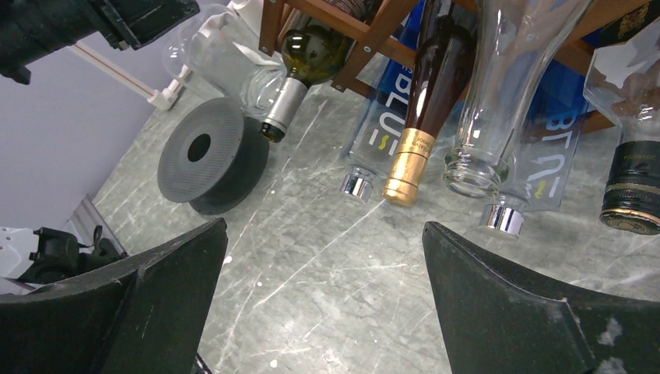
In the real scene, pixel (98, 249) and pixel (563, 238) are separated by 80 cm, point to point.
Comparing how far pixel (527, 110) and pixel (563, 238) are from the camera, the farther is pixel (563, 238).
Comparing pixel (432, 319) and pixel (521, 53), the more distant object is pixel (432, 319).
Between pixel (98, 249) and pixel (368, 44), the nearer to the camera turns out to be pixel (368, 44).
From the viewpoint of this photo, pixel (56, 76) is 70 cm away.
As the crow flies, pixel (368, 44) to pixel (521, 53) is 18 cm.
